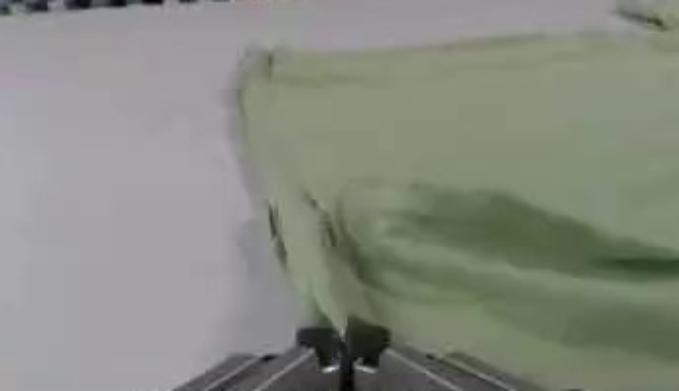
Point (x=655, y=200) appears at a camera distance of 33.4 cm.
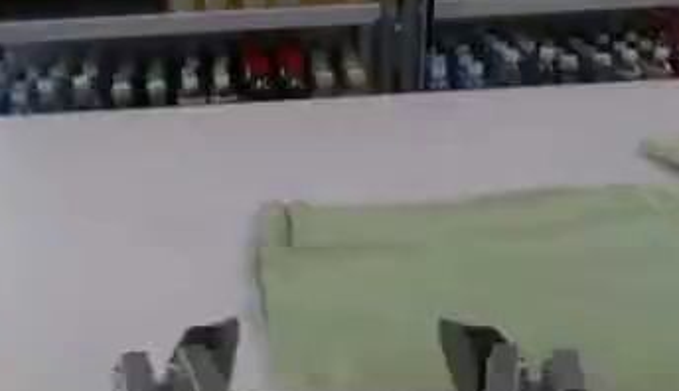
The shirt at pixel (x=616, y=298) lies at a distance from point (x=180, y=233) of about 28.4 cm.
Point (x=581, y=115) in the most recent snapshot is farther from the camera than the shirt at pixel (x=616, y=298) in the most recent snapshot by 24.6 cm.
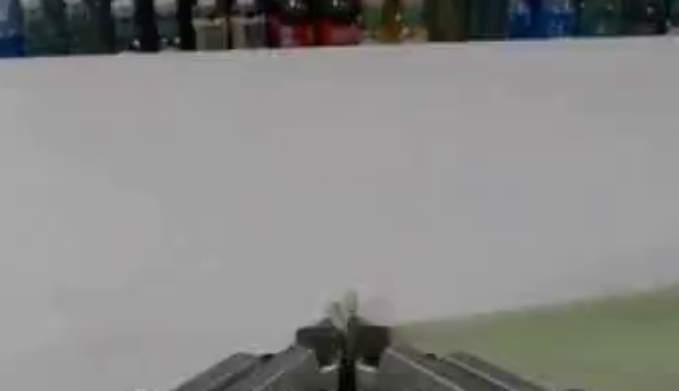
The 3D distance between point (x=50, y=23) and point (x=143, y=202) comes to 91.8 cm.
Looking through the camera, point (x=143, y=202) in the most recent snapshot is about 29.0 cm away.
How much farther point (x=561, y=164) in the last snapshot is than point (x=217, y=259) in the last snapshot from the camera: 5.9 cm.
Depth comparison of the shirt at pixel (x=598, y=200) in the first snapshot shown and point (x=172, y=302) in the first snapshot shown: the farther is the shirt at pixel (x=598, y=200) in the first snapshot shown.
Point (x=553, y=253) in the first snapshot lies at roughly 30.1 cm from the camera.
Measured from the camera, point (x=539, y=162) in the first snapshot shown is 36.4 cm away.
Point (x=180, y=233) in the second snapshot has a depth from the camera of 45.3 cm.
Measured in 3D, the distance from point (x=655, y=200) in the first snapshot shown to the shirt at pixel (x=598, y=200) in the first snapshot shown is 2.9 cm.
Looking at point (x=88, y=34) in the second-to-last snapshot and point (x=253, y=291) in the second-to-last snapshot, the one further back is point (x=88, y=34) in the second-to-last snapshot.
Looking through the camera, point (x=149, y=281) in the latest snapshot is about 25.0 cm away.
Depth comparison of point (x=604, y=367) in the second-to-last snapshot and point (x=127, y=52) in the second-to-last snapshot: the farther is point (x=127, y=52) in the second-to-last snapshot.
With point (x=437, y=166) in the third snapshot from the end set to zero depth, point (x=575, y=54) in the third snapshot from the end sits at 12.2 cm.
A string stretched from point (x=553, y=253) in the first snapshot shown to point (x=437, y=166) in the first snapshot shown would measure 8.5 cm.
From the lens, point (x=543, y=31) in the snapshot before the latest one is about 165.1 cm away.
